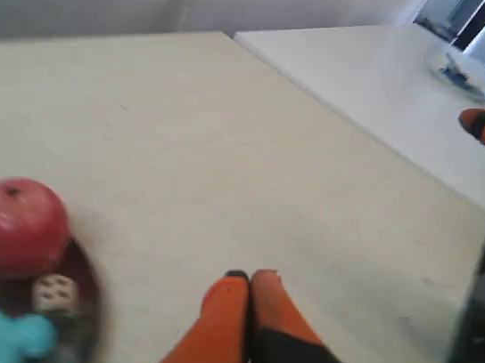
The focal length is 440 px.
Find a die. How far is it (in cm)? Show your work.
Pixel: (55, 291)
Edges: (55, 274), (55, 313)
Apparent span = 313 - 274 = 39 px
Physical span: about 3.1 cm
Depth = focal length * physical span / apparent span = 440 * 3.1 / 39 = 35.0 cm
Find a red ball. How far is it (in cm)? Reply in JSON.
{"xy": [18, 221], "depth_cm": 34.4}
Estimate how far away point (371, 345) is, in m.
0.487
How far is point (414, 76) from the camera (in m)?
1.437
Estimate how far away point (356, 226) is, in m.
0.652
